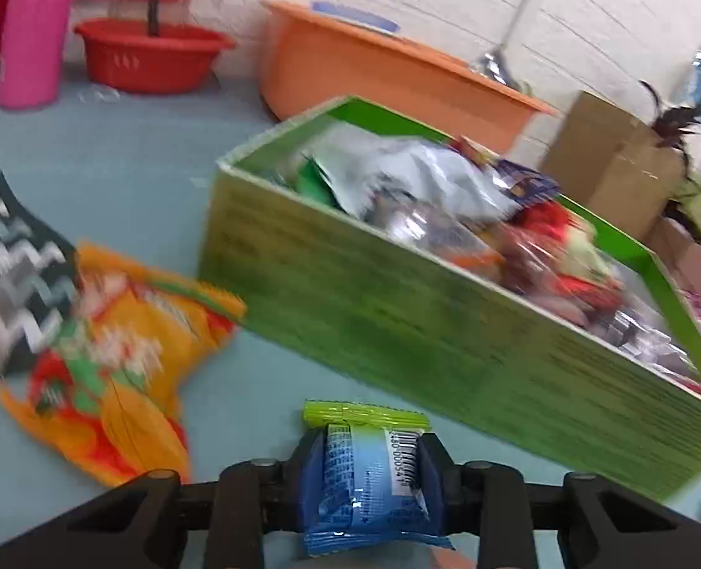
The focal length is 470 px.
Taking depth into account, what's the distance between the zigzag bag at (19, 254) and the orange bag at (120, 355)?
Close to 116 millimeters.

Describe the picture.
A black gripper holds a small blue and green packet on a bluish table, near an orange packet and a green box full of assorted packets.

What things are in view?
Snack packets, a green box, orange and red tubs, a pink container, a cardboard box and a gripper.

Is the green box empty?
No, it is full of packets.

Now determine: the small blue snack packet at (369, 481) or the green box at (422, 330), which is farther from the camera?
The green box sits farther back.

